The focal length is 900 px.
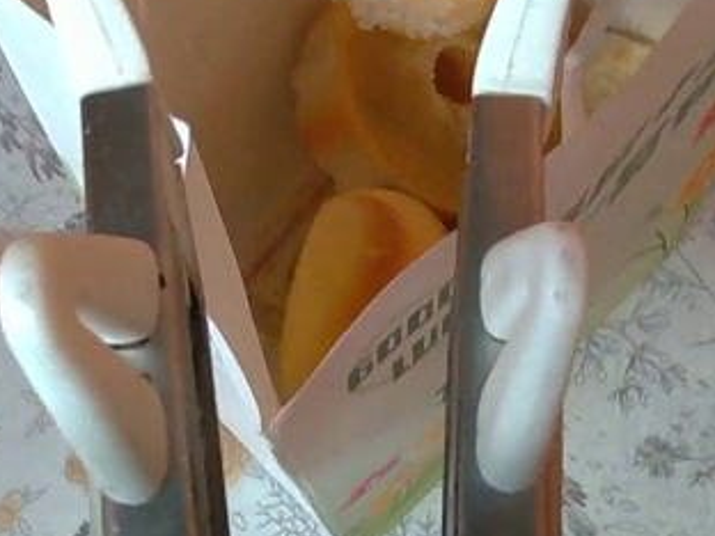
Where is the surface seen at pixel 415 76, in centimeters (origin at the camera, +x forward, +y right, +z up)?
(28.6, 1.8, 6.0)

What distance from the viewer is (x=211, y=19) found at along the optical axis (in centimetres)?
25.9

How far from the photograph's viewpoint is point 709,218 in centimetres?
42.0

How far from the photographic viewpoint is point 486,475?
8.0 cm

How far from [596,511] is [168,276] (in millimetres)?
323

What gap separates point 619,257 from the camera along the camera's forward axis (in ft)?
1.018

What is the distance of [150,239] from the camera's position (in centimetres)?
8.6

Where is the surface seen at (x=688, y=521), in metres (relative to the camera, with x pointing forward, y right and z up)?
(0.364, 0.134, -0.103)

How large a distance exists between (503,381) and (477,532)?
0.014 meters

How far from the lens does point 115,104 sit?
9.1 centimetres

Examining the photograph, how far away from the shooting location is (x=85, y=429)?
0.233ft

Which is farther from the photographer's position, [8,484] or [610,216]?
[8,484]

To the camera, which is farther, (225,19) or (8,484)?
(8,484)

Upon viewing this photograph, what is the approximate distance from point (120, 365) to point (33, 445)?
0.363 m

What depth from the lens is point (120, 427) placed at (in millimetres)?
72

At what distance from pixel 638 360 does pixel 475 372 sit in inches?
13.15

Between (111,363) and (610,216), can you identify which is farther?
(610,216)

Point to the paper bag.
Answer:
[658, 136]
